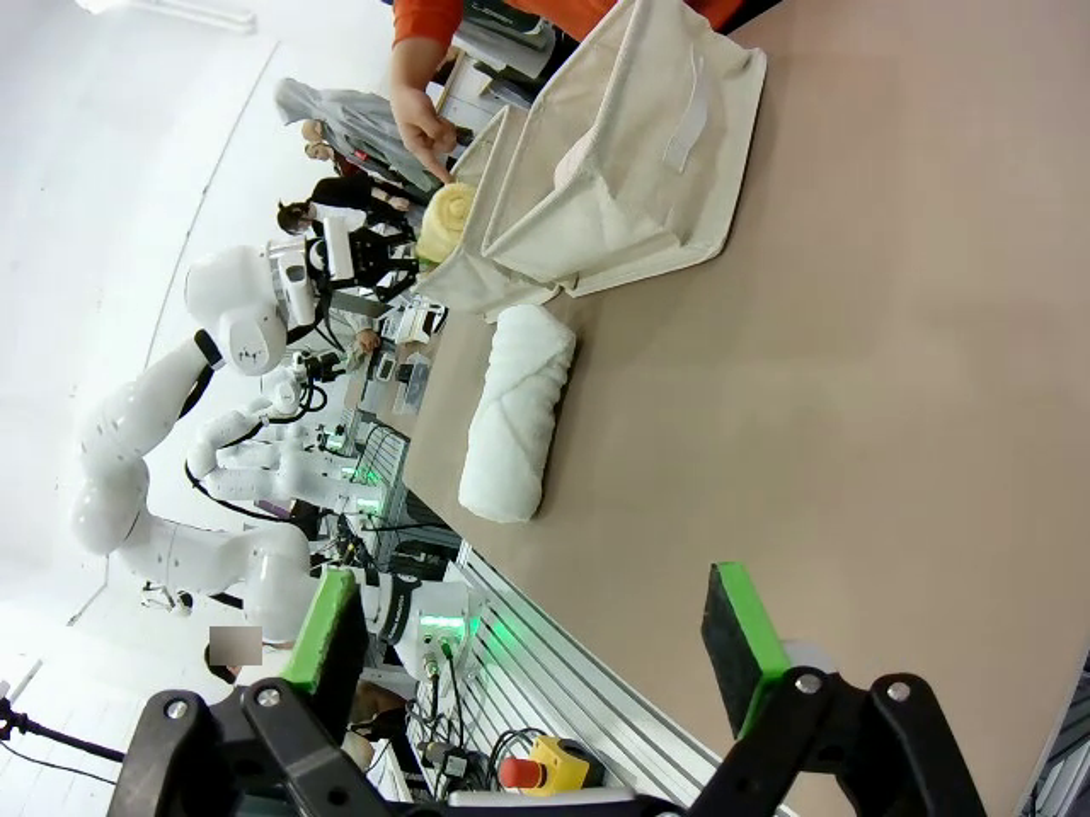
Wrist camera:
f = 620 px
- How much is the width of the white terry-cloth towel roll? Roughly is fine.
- 0.08 m
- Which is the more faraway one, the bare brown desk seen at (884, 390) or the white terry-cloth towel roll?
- the white terry-cloth towel roll
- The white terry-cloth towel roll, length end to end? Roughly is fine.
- 0.22 m
